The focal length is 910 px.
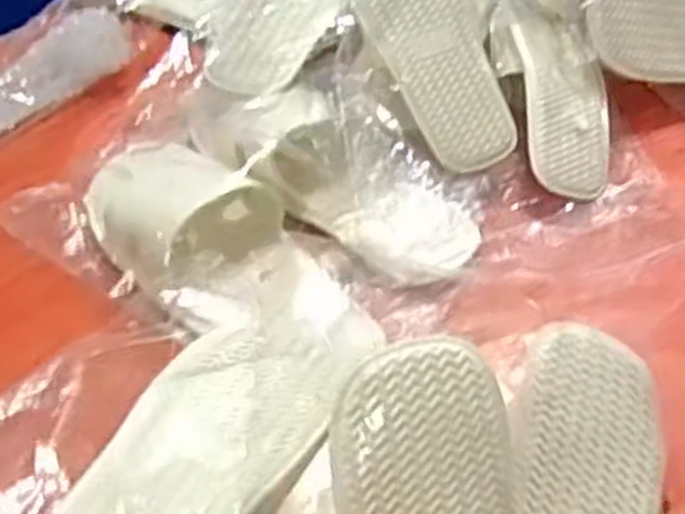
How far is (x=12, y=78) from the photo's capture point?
0.831 m

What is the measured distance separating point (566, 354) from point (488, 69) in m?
0.295

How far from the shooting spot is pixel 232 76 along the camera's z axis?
800 mm

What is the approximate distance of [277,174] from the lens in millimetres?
719

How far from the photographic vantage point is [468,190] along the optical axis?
72.2 cm

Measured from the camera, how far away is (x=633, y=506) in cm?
52.4

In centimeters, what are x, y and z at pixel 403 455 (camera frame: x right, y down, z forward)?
(3.3, 10.4, 47.8)

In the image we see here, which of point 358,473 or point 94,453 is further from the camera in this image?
point 94,453

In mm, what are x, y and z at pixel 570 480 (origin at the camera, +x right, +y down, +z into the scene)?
(134, 131, 522)

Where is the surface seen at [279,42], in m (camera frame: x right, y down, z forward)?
(-0.052, -0.185, 0.803)

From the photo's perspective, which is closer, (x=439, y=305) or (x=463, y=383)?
(x=463, y=383)

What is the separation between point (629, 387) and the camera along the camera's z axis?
1.800 feet

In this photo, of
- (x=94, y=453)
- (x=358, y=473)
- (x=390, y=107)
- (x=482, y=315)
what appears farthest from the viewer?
(x=390, y=107)

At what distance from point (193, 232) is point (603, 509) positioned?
33.4 cm

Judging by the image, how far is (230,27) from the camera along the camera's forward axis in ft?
2.702

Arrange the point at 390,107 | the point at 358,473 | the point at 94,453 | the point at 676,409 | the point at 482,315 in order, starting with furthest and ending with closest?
the point at 390,107 > the point at 482,315 > the point at 676,409 > the point at 94,453 > the point at 358,473

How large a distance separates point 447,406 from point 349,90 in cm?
33.1

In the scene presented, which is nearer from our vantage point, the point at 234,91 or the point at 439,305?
the point at 439,305

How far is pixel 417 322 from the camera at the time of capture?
0.664m

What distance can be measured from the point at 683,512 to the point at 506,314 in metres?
0.188

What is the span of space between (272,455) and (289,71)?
36.4 cm

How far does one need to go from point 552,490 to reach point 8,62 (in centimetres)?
60.5

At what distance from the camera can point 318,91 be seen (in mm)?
743
